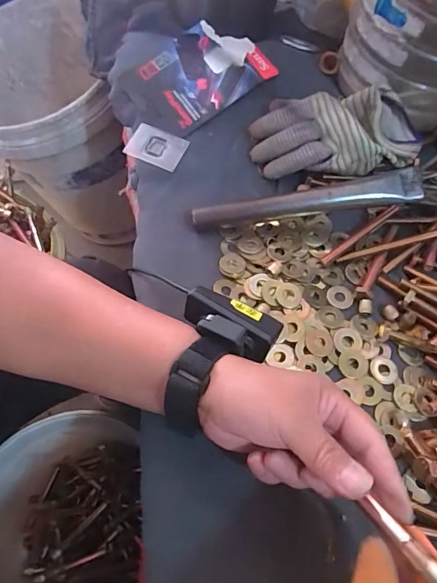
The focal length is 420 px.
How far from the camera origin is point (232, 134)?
0.469 m

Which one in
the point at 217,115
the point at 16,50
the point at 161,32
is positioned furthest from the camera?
the point at 16,50

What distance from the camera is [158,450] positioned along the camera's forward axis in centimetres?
32.8

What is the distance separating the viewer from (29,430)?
555 millimetres

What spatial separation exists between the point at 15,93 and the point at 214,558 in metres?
0.878

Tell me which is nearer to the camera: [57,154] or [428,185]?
[428,185]

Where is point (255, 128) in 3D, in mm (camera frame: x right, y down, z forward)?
(40, -172, 453)

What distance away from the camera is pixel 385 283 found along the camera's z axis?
1.321 ft

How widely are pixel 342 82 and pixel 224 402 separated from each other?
1.324ft

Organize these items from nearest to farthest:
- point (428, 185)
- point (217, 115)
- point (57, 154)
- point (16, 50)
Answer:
1. point (428, 185)
2. point (217, 115)
3. point (57, 154)
4. point (16, 50)

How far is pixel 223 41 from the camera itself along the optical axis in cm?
48.4

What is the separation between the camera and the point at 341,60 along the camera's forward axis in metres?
0.491

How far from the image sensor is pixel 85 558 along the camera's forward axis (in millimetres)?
602

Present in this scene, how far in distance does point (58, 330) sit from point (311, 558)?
0.786 feet

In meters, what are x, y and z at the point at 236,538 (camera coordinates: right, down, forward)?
(0.013, 0.178, 0.300)

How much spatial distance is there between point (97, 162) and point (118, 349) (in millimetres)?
528

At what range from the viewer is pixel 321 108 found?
43.6 cm

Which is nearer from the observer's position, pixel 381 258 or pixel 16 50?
pixel 381 258

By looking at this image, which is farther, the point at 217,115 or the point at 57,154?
the point at 57,154

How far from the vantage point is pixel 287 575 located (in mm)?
287

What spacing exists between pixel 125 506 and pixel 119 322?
1.601 feet

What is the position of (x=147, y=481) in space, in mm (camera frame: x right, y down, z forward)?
(-55, 146, 322)

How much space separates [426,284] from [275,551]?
26.6 centimetres
